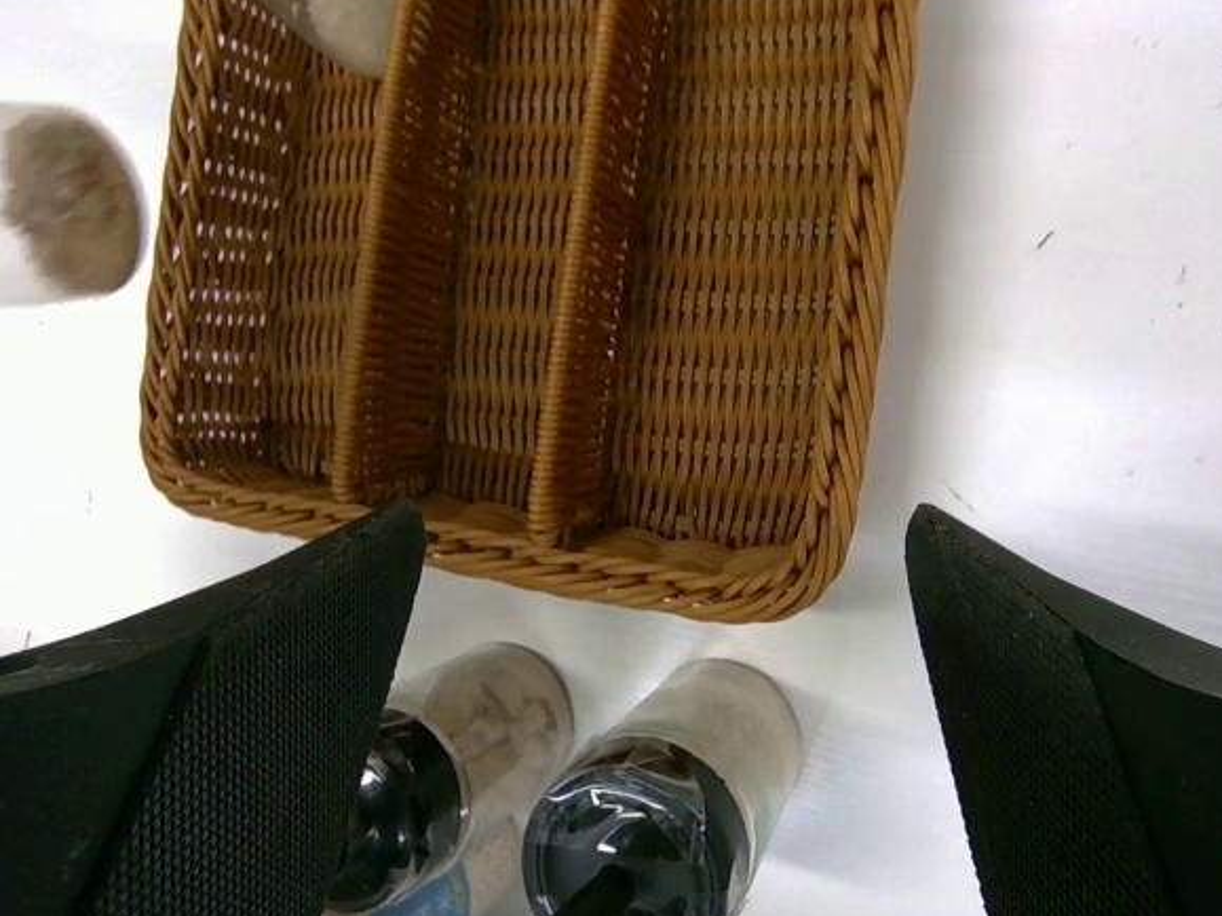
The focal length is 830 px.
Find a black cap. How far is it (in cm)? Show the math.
Position in the image: (640, 809)
Edge pixels: (526, 832), (746, 832)
Apparent size = 746 - 526 = 220 px
Physical size ≈ 6.2 cm
Distance from the camera = focal length × physical size / apparent size = 830 × 6.2 / 220 = 23.4 cm
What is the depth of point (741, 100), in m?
0.323
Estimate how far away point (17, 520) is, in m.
0.444
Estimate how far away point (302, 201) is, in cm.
37.9
